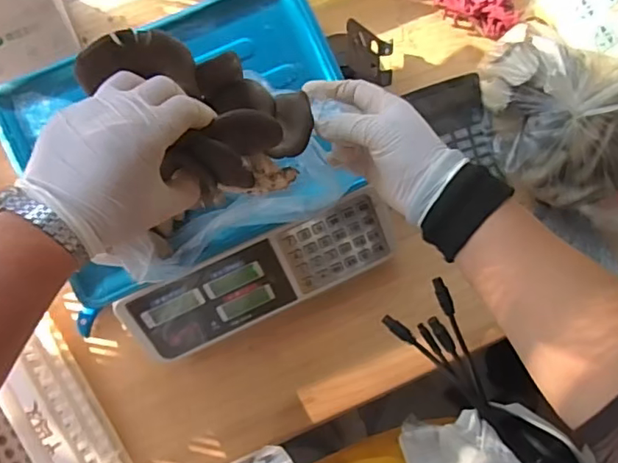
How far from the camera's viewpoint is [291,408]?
666 millimetres

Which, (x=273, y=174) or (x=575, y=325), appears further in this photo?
(x=273, y=174)

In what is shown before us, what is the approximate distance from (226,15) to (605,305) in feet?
1.54

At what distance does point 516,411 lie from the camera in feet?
1.49

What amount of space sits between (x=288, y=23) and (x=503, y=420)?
0.45m

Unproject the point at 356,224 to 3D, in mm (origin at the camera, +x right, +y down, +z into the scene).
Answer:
(55, -7, 621)

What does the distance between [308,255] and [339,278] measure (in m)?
0.05

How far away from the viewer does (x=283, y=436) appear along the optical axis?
66.1cm

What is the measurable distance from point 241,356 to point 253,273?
5.00 inches

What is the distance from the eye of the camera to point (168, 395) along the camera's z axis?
66.8 cm

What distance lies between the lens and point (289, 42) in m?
0.59

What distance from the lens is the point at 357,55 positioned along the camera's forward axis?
0.65 m

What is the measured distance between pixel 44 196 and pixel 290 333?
387mm

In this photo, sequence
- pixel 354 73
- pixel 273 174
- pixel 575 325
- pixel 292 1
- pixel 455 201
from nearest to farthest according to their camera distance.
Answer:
pixel 575 325, pixel 455 201, pixel 273 174, pixel 292 1, pixel 354 73

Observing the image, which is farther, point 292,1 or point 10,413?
point 292,1

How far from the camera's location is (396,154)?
41.1 cm

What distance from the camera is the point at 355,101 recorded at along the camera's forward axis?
1.536 ft

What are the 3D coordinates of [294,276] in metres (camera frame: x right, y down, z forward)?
(-0.016, 0.053, 0.626)

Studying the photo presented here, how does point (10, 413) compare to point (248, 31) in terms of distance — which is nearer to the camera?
point (10, 413)

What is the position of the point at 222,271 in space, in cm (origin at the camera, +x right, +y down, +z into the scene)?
(-9.5, 4.5, 60.8)

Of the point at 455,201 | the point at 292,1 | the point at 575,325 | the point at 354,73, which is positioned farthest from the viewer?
the point at 354,73

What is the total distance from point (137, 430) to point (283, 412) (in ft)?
0.59

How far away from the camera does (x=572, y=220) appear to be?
2.223ft
